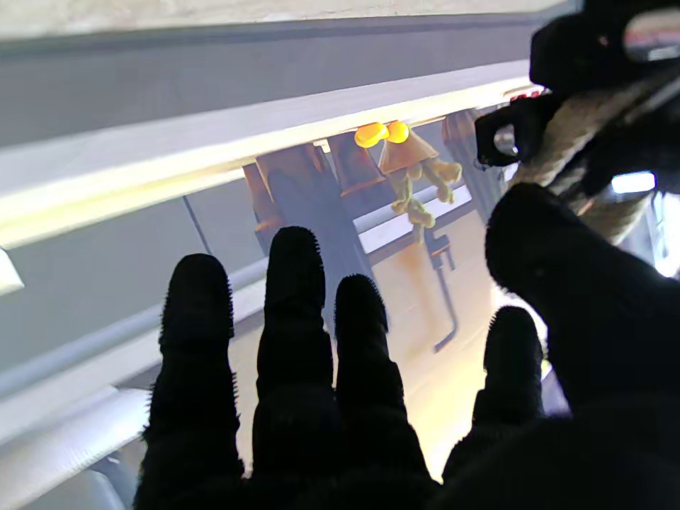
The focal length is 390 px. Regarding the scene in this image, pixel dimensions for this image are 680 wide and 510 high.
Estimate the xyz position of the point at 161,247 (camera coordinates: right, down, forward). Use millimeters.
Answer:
(-161, -7, 361)

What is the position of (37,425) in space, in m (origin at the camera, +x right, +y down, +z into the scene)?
(-0.229, 0.130, 0.305)

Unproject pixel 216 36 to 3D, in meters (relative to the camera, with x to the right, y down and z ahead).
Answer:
(-0.127, -0.226, 0.407)

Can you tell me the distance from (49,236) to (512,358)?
35.3 centimetres

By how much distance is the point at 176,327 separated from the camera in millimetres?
101

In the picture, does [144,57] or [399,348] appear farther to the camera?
[399,348]

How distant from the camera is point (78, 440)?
318mm

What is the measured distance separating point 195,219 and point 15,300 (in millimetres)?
147

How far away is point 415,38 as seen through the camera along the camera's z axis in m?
0.566

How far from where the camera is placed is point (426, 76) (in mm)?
570

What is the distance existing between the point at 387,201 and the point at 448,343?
0.218 m

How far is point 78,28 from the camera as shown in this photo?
13.12 inches

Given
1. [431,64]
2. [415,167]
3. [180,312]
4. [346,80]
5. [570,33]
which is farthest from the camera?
[431,64]

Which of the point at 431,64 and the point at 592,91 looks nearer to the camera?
the point at 592,91

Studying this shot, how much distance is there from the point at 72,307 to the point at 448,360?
0.436 metres

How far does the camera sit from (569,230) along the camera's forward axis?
2.62 inches

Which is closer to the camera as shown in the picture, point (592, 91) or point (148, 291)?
point (592, 91)

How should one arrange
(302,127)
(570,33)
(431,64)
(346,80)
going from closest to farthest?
(570,33) → (302,127) → (346,80) → (431,64)

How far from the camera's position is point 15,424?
0.981ft

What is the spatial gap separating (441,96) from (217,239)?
40.6 centimetres

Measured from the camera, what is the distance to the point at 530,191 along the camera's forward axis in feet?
0.254

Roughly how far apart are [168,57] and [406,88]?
31.1cm

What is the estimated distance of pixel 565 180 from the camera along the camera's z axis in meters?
0.138
